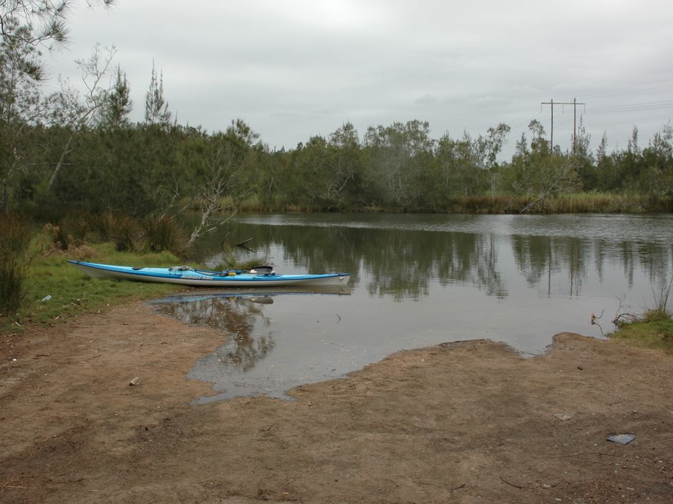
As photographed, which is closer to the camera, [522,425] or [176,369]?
[522,425]

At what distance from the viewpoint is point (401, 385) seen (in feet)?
20.9

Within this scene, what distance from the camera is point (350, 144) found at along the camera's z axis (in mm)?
58526

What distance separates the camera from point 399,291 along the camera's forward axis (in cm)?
1394

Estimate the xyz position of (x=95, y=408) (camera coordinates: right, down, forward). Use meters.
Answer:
(-2.17, 1.41, 5.41)

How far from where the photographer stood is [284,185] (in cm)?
6021

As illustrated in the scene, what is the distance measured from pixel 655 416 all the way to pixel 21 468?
5.04m

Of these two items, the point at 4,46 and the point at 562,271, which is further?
the point at 562,271

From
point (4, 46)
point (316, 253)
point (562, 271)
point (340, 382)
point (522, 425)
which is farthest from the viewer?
point (316, 253)

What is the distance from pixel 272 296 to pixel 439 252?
11.2 meters

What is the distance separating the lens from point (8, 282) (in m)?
8.42

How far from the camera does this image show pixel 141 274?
42.7 feet

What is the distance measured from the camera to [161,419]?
5.18m

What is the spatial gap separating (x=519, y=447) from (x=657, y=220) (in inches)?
1440

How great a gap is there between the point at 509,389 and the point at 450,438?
64.7 inches

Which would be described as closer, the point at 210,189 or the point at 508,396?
the point at 508,396

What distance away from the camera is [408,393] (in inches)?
240

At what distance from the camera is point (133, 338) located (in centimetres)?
824

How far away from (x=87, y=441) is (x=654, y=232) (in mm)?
29746

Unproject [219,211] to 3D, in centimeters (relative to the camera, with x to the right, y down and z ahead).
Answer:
(-412, -144, 2119)

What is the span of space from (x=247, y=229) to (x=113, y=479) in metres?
31.0

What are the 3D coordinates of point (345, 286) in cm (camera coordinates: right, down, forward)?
(20, 82, 1437)

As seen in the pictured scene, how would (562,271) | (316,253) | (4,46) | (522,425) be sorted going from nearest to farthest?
(522,425)
(4,46)
(562,271)
(316,253)
